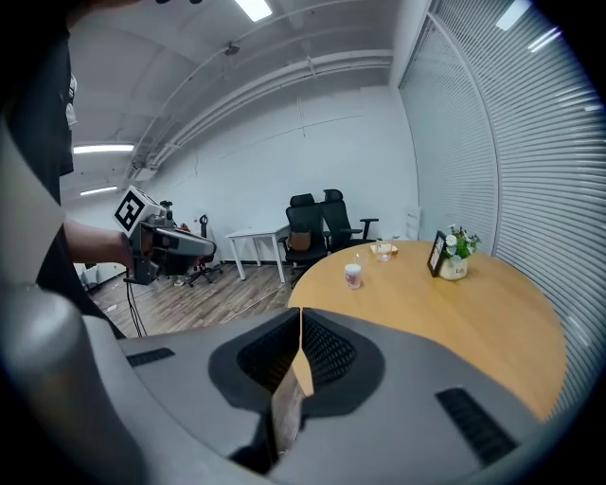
<question>So how far away from us is the surface at (178, 201) in this picture? In feet, please. No need to be exact. Say it as you would aloud.</question>
<answer>Ten feet</answer>
<question>So how far away from us is the surface at (191, 311) in this picture? In feet, please. No need to be exact. Say it as you would aloud.</question>
<answer>Five feet</answer>
<question>So how far away from us is the surface at (245, 248) in this picture? In feet, please. No need to be exact. Say it as you would aloud.</question>
<answer>Nine feet</answer>
<question>So how far away from us is the surface at (223, 157) in this picture? In feet, please. No need to be exact. Say it as you would aloud.</question>
<answer>Eight feet</answer>
<question>So how far away from us is the surface at (186, 147) in this picture? In feet, please. No need to be exact. Say it as you would aloud.</question>
<answer>Eight feet</answer>
<question>So how far away from us is the surface at (210, 312) in this picture? In feet, please. No need to be exact. Say it as you would aloud.</question>
<answer>Five feet</answer>
